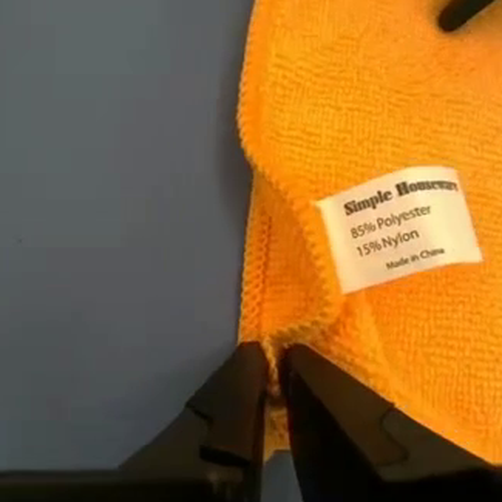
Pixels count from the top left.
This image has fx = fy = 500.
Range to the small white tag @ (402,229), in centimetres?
That's 11.3 centimetres.

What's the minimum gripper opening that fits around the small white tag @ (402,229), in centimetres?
Probably around 3.2 centimetres.

